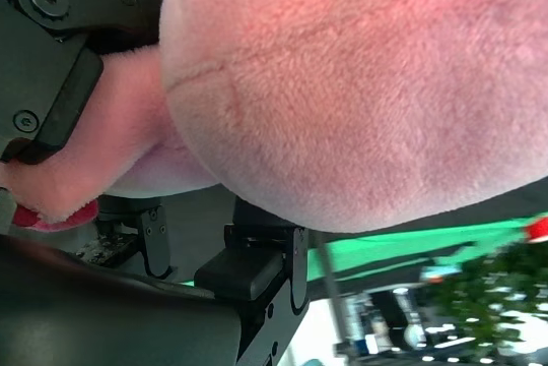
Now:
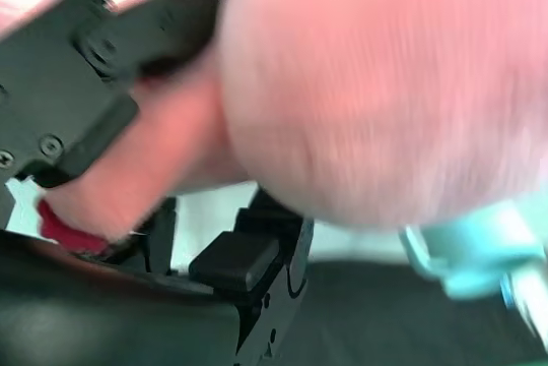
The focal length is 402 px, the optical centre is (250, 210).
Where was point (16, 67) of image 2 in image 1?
moved
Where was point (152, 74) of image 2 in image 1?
moved
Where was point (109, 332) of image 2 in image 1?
on the gripper
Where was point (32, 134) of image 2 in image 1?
moved
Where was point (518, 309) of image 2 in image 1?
out of view
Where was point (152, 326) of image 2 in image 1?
on the gripper
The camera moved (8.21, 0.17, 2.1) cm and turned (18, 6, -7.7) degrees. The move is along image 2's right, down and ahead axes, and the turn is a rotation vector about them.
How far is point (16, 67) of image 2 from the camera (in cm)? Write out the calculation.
In image 1: it moved, so can't triangulate
Estimated depth: about 6.5 cm
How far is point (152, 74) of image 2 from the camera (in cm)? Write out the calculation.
In image 1: it moved, so can't triangulate
Estimated depth: about 8.7 cm
